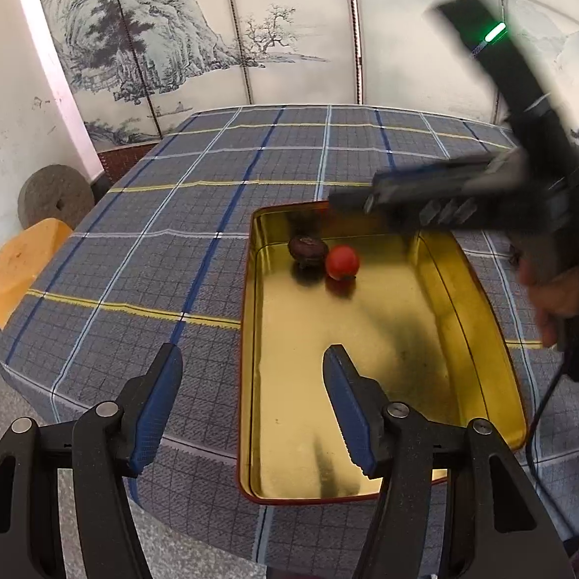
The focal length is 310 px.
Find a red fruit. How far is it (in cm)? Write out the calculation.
Pixel: (342, 264)
Edges: (324, 265), (358, 258)
Apparent size = √((358 − 324)² + (265 − 258)²) = 35 px
Physical size ≈ 3.0 cm
Depth = focal length × physical size ÷ apparent size = 310 × 3.0 ÷ 35 = 26.6 cm
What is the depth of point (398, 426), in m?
0.07
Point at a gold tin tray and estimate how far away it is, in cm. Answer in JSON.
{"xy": [416, 324], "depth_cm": 22.4}
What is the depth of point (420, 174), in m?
0.18
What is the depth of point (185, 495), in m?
0.16
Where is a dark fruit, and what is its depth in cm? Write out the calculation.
Pixel: (308, 250)
Edges: (288, 247), (326, 256)
Apparent size = √((326 − 288)² + (256 − 247)²) = 39 px
Physical size ≈ 3.5 cm
Depth = focal length × physical size ÷ apparent size = 310 × 3.5 ÷ 39 = 27.8 cm
